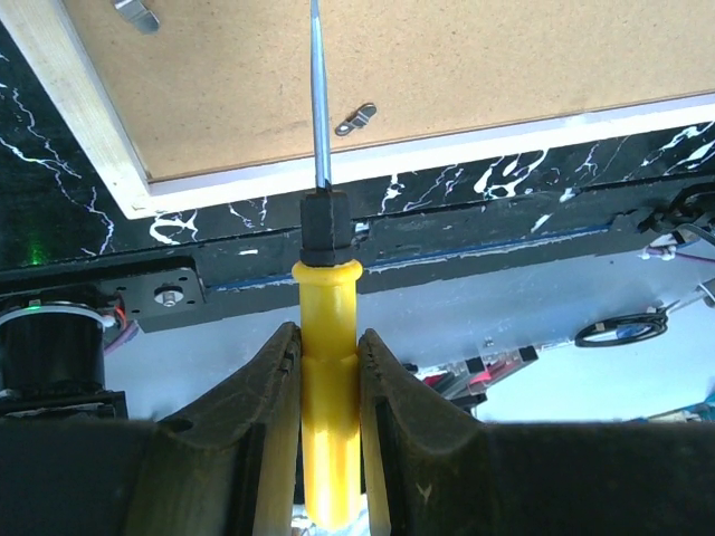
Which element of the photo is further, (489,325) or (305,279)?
(489,325)

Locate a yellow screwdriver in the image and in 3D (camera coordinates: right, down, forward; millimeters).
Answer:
(327,293), at (-8, 6, 124)

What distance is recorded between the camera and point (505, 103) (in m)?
0.24

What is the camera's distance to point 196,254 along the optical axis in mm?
317

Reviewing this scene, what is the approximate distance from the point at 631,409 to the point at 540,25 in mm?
2749

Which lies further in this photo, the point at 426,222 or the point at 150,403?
the point at 150,403

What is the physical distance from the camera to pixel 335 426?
0.12m

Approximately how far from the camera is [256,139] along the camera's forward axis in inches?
8.50

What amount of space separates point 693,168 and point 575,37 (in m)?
0.25

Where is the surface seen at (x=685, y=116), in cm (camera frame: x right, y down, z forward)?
(18.5, -8.5, 27.9)

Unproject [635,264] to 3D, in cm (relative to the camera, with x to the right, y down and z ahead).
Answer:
(32.5, -0.4, 57.8)

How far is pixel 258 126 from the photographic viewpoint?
8.25 inches

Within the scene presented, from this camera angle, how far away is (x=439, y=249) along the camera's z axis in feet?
1.34

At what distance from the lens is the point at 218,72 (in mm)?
179

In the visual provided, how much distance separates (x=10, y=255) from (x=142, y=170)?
0.377 feet

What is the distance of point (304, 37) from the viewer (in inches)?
6.93

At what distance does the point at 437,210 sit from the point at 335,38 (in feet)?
0.60

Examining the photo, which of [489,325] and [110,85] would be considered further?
[489,325]
